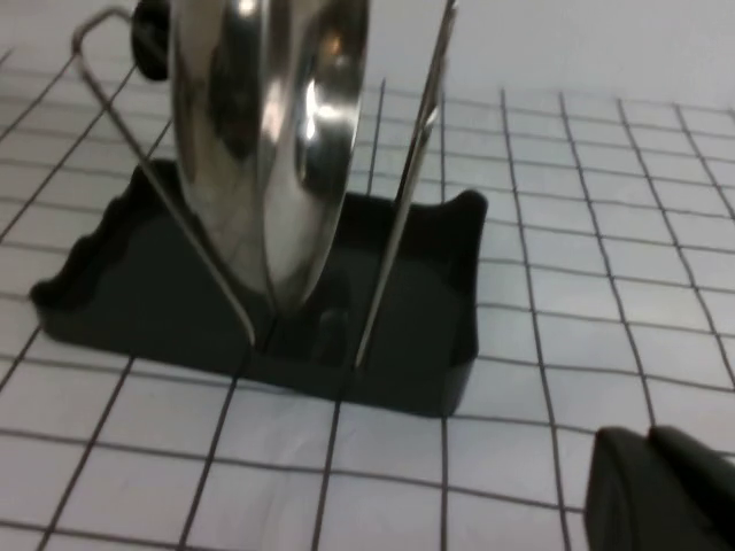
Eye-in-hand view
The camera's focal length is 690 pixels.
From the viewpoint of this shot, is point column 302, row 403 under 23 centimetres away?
no
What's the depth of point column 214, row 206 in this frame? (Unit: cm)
Close to 24.8 centimetres.
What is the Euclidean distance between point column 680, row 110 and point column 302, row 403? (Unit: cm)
That's roughly 45.4 centimetres.
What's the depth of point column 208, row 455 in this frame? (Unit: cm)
30.8 centimetres.
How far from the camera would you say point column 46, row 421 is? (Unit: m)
Close to 0.309 metres.
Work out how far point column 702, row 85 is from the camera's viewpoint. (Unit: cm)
Maybe 59.1 centimetres.
